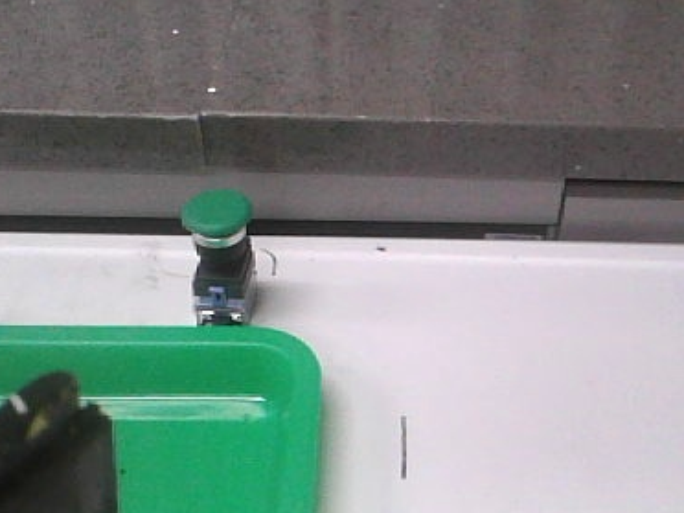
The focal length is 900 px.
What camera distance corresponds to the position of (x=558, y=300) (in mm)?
544

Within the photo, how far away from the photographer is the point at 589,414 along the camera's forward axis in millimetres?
478

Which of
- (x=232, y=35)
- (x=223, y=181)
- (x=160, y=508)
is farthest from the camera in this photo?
(x=232, y=35)

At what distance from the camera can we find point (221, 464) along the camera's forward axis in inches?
17.95

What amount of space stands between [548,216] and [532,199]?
19 millimetres

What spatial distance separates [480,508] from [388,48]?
308 mm

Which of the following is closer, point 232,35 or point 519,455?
point 519,455

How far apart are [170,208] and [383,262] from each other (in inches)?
5.63

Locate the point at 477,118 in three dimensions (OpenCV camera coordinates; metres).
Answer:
(0.080, -0.082, 0.531)

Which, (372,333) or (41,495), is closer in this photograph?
(41,495)

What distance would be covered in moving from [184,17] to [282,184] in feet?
0.52

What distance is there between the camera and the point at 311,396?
1.483 feet

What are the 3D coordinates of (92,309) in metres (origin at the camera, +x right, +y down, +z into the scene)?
(-0.145, 0.030, 0.543)

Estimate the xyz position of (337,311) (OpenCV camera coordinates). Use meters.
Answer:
(-0.003, 0.032, 0.540)

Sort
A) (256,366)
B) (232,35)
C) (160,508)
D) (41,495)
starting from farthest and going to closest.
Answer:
(232,35) → (256,366) → (160,508) → (41,495)

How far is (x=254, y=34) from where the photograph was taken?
618 millimetres

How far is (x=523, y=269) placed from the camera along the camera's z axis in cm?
56.7

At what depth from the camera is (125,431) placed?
47.2cm

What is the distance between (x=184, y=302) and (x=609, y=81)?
0.30 m

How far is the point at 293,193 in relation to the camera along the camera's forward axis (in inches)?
22.91

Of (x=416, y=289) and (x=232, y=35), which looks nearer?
(x=416, y=289)

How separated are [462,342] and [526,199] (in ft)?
0.38

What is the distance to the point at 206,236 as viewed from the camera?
19.23 inches
